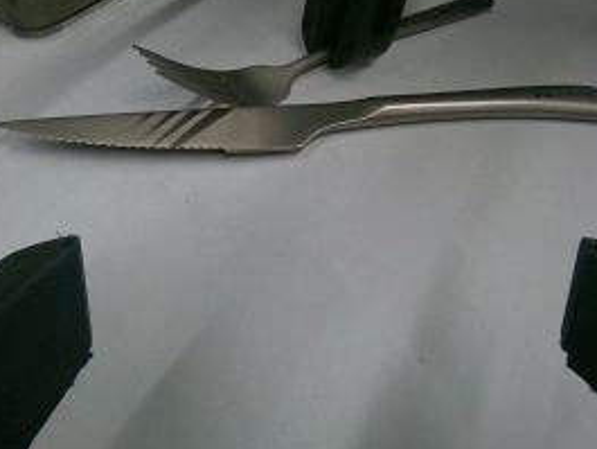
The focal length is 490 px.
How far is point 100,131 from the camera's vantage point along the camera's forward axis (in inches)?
6.23

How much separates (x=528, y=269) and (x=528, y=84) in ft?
0.334

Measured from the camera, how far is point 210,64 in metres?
0.196

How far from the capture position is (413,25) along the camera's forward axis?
228 mm

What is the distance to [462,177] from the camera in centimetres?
17.6

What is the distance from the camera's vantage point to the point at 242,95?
180 millimetres

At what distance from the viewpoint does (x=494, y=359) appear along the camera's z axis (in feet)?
0.441

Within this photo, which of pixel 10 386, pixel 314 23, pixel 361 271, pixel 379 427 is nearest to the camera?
pixel 10 386

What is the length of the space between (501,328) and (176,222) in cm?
9.9

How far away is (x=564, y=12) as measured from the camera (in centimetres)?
26.3

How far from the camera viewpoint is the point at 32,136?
0.524ft

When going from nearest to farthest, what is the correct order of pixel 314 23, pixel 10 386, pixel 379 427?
pixel 10 386
pixel 379 427
pixel 314 23

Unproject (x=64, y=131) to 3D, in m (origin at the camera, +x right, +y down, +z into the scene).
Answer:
(-0.076, -0.030, 0.156)

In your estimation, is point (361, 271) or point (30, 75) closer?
point (361, 271)

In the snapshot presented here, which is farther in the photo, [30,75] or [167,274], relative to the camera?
[30,75]

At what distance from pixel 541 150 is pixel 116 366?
0.168 metres

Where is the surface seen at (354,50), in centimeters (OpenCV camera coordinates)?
(2.2, -6.8, 19.3)

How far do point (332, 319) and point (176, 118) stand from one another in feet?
0.287

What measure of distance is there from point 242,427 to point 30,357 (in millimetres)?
60

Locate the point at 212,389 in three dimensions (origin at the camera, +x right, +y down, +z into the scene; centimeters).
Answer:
(-2.1, 4.0, 11.9)

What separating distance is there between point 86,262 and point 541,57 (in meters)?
0.217

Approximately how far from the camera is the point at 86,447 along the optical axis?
4.22 inches

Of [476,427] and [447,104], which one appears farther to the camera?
[447,104]
